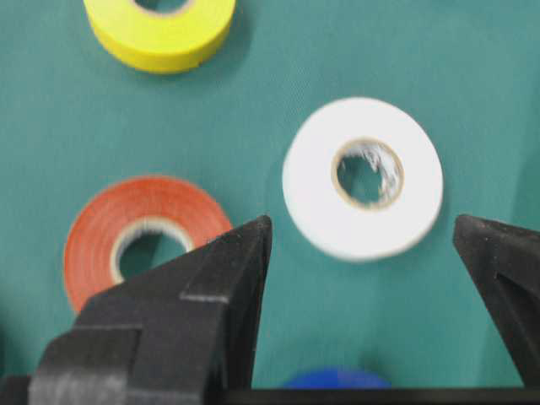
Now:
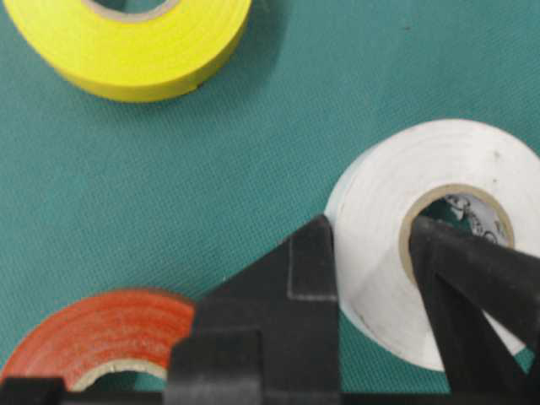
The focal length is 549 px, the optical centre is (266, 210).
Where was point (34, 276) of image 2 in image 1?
[90, 177]
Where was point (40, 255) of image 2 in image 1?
[95, 164]
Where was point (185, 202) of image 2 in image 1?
[190, 135]
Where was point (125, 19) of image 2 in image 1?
[156, 16]
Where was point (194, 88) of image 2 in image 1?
[197, 65]
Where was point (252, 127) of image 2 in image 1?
[234, 91]
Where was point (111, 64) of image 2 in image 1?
[149, 42]
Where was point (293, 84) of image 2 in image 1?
[259, 66]
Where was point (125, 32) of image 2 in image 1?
[157, 24]
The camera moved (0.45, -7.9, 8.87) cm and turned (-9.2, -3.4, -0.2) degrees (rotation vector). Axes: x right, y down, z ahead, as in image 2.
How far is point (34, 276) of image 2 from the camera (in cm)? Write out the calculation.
Same point in image 1: (90, 177)
Lens distortion: small
With the camera's turn undone = (90, 177) rotated by (9.2, 3.4, 0.2) degrees = (122, 88)
Shift in y = 88 - 276 = -188 px
Pixels from centre = 88 - 210 = -122 px
Depth = (focal length × move down - pixels from centre × move ahead) / shift = (549 × (-7.9) - (-122) × 8.87) / (-188) = (-4337.1 - (-1082.14)) / (-188) = -3254.96 / (-188) = 17.3 cm
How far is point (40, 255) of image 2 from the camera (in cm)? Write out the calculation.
Same point in image 1: (95, 164)
Lens distortion: small
With the camera's turn undone = (95, 164) rotated by (9.2, 3.4, 0.2) degrees = (126, 74)
Shift in y = 74 - 255 = -181 px
Pixels from centre = 74 - 210 = -136 px
Depth = (focal length × move down - pixels from centre × move ahead) / shift = (549 × (-7.9) - (-136) × 8.87) / (-181) = (-4337.1 - (-1206.32)) / (-181) = -3130.78 / (-181) = 17.3 cm
